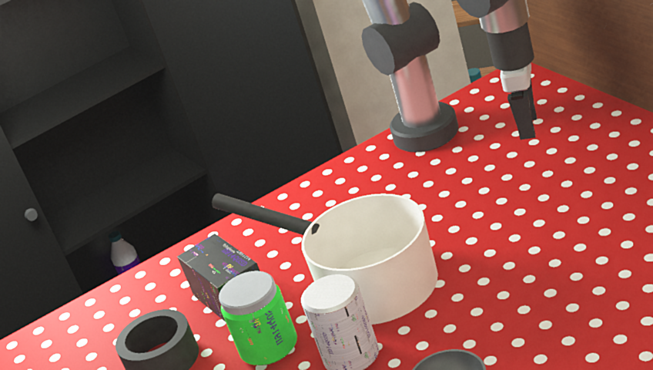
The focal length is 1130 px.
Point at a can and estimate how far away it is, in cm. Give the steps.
Pixel: (340, 323)
Edges: (312, 333), (367, 315)
Apparent span = sqrt((367 - 312)^2 + (333 - 315)^2) = 58 px
True span: about 7.2 cm
Distance from the camera = focal length * true span / apparent span = 1130 * 7.2 / 58 = 140.3 cm
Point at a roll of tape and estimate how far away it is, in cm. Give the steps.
Pixel: (155, 335)
Edges: (116, 339), (195, 339)
Apparent span = 195 - 116 = 79 px
True span: about 10.9 cm
Distance from the camera = focal length * true span / apparent span = 1130 * 10.9 / 79 = 155.9 cm
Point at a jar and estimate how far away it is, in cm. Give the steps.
Pixel: (257, 318)
Edges: (240, 275), (274, 362)
Apparent span = sqrt((274 - 240)^2 + (362 - 275)^2) = 93 px
True span: about 12.2 cm
Distance from the camera = focal length * true span / apparent span = 1130 * 12.2 / 93 = 148.2 cm
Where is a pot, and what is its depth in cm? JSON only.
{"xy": [362, 245], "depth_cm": 163.3}
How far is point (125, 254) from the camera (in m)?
2.83
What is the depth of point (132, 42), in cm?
272.0
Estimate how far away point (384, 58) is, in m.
1.76
